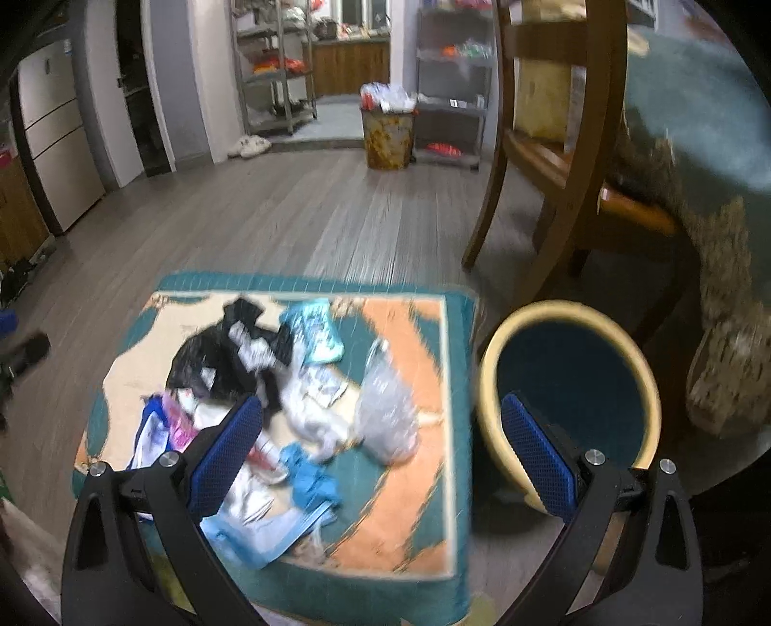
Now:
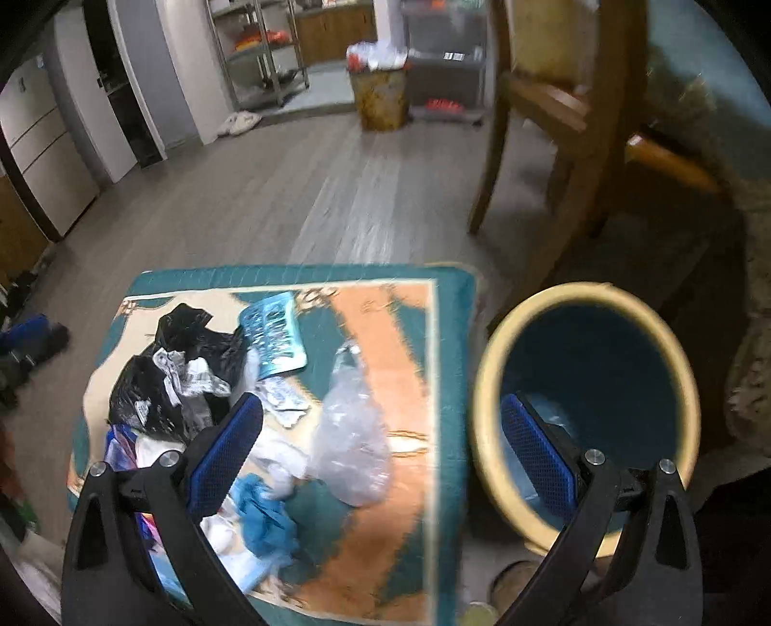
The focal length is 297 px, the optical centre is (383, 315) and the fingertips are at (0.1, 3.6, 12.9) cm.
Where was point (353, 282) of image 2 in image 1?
[379, 295]
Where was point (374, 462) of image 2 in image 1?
[403, 429]
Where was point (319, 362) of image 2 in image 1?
[354, 354]
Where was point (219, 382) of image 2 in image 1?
[277, 360]
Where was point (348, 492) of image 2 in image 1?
[383, 452]
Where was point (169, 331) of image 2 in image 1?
[233, 316]
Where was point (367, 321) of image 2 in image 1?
[392, 327]
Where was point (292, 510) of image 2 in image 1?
[332, 472]
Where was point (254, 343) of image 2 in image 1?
[297, 337]
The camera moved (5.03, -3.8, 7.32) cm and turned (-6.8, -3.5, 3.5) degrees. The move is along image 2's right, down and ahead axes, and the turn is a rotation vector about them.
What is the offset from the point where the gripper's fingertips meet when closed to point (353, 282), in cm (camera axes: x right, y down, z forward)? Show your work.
In image 1: (379, 295)
Lens distortion: small
With the camera's turn undone = (379, 295) rotated by (6.8, 3.5, -3.5) degrees = (395, 259)
Parallax in x = 395 - 353 = 42 px
Pixels from centre = 395 - 383 = 12 px
Depth = (focal length * move right - pixels from centre * move ahead) / parallax = (297 * 5.03 - 12 * 7.32) / 42 = (1493.91 - 87.84) / 42 = 1406.07 / 42 = 33.5 cm
Right of the camera = (x - centre x) * depth / focal length = (353 - 383) * 33.5 / 297 = -3.4 cm
Down from the camera = (y - centre y) * depth / focal length = (282 - 315) * 33.5 / 297 = -3.7 cm
From the fingertips = (right, down, depth) - fingertips = (-3.4, -3.7, 33.5) - (0.1, 3.6, 12.9) = (-3.5, -7.3, 20.6) cm
Is that point where the fingertips would close? no
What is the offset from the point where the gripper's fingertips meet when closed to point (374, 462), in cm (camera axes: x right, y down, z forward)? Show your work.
In image 1: (403, 429)
Lens distortion: too large to triangulate
Depth by eye ~ 19.3 cm
Right of the camera ~ -0.6 cm
Down from the camera ~ 10.4 cm
From the fingertips = (right, down, depth) - fingertips = (-0.6, 10.4, 19.3) - (0.1, 3.6, 12.9) = (-0.7, 6.8, 6.4) cm
Is that point where the fingertips would close? no
